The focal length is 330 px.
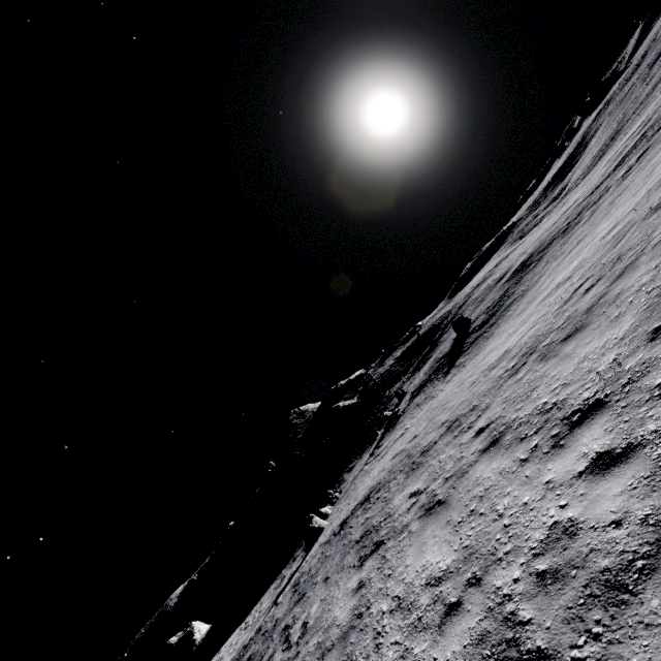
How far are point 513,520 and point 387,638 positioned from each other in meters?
2.40

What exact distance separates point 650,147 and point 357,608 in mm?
21765

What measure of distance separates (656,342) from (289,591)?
17190 millimetres

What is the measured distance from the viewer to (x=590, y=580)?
8.07 feet

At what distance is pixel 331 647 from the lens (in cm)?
586

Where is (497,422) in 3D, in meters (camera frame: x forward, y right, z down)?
(6.62, 3.34, 1.85)

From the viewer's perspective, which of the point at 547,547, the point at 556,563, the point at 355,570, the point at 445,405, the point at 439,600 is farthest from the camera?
the point at 445,405

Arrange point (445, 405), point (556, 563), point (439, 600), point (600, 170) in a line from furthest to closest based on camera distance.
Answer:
point (600, 170) > point (445, 405) > point (439, 600) > point (556, 563)

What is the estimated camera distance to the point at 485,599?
3.29 meters

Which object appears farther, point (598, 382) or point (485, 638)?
point (598, 382)

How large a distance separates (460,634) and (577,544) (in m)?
1.51

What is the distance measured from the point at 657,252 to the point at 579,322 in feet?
5.30

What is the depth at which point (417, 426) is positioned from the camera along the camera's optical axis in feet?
54.0

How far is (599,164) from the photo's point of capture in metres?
29.1

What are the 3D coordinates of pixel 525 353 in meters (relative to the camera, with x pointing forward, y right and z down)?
(8.45, 4.97, 0.59)

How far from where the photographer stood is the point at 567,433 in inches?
163

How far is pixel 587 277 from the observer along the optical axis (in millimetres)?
8570

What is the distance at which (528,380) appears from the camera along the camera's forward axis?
22.4ft

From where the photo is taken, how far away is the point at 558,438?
4.24 m

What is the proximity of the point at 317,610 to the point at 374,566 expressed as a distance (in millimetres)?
2833

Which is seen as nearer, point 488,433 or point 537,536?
point 537,536

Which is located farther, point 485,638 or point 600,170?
point 600,170

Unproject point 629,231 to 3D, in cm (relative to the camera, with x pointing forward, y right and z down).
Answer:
(806, 729, -241)
